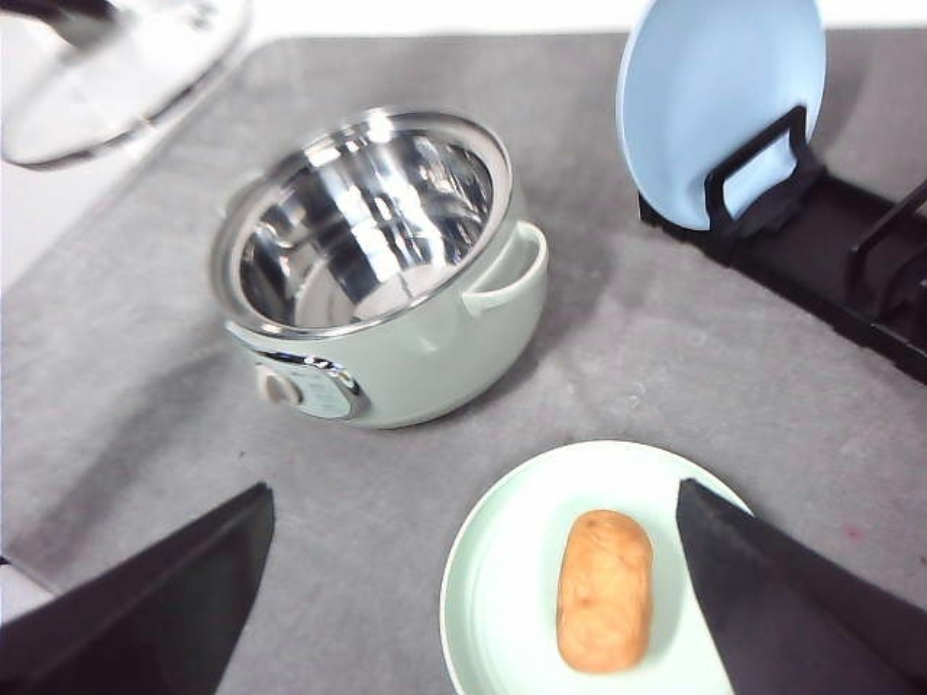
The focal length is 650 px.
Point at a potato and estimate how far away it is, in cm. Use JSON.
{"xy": [603, 592], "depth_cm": 35.5}
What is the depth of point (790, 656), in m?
0.09
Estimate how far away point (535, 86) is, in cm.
76.0
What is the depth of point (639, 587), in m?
0.36
